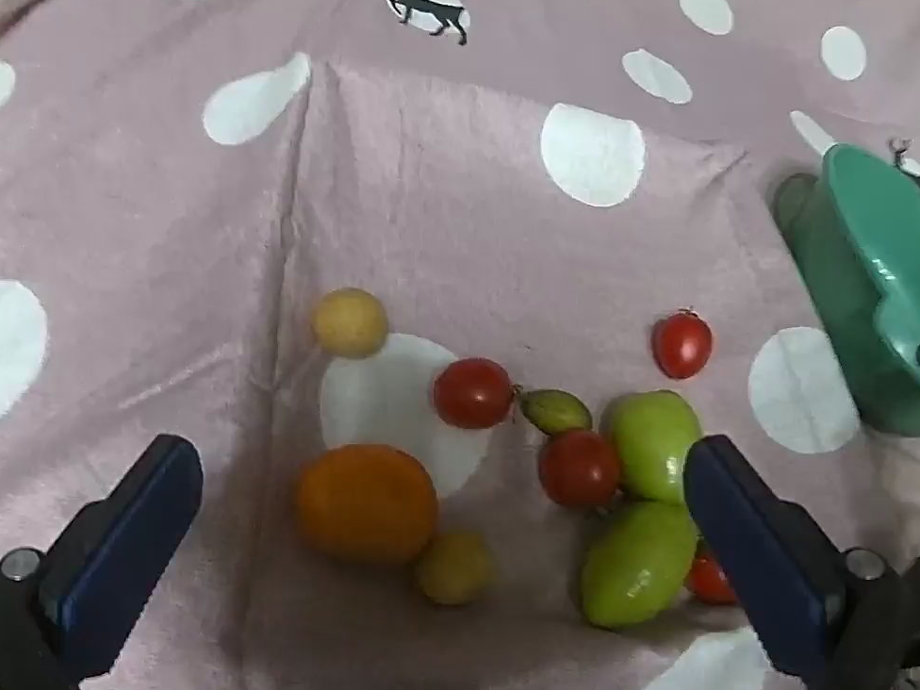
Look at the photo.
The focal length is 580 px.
The small yellow fruit at (351, 325) has a width of 2.9 cm.
Relative to the camera, the red fruit at (576, 466) sits at a depth of 19.8 cm.
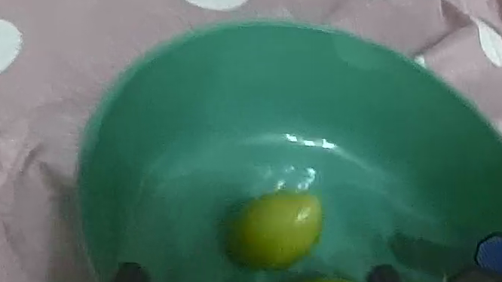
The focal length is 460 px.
The green fruit at (280, 224) has a width of 4.1 cm.
Relative to the camera, the green fruit at (280, 224) sits at a depth of 19.9 cm.
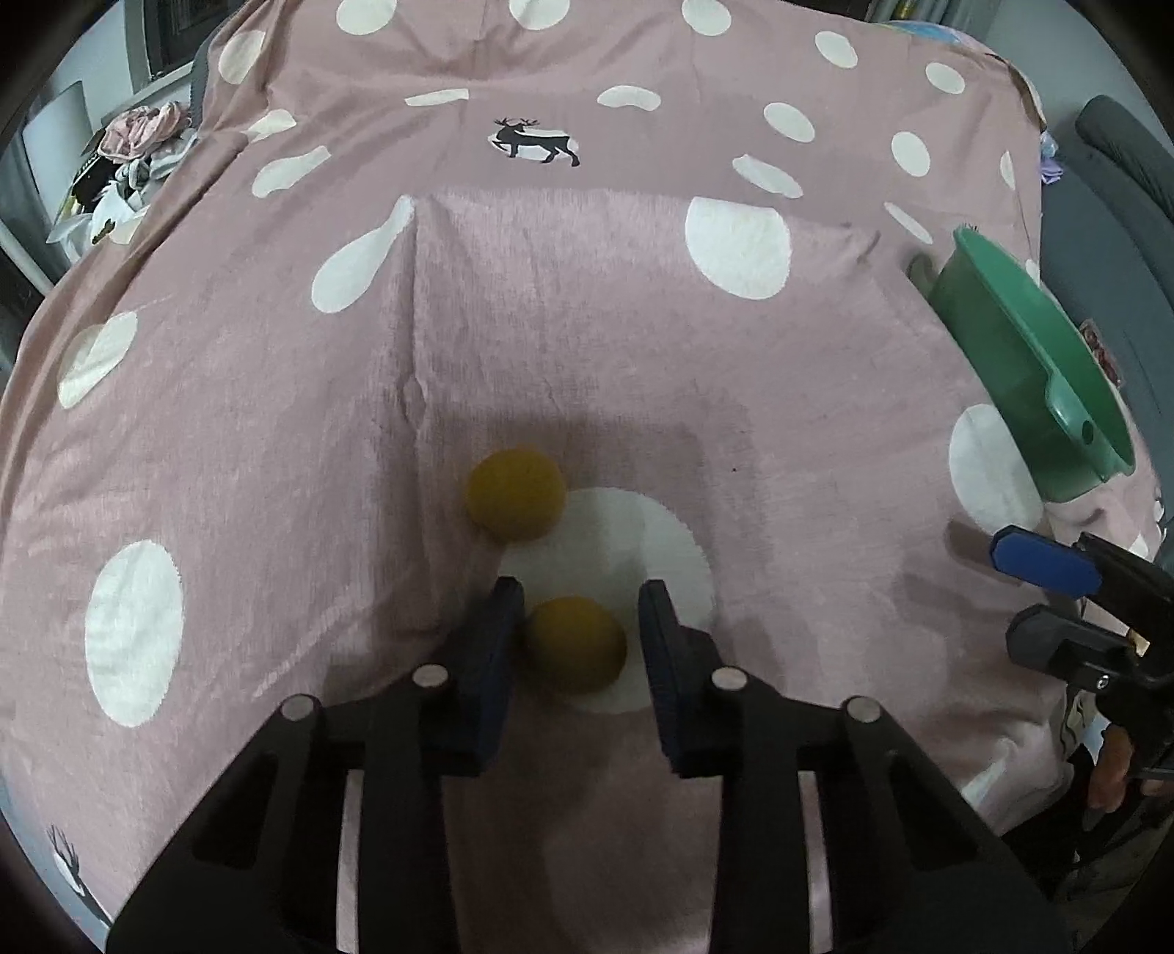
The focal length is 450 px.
The small round brownish-yellow fruit at (515, 494) has a width of 2.8 cm.
Relative to the camera, the small round brownish-yellow fruit at (515, 494) sits at a depth of 12.1 cm.
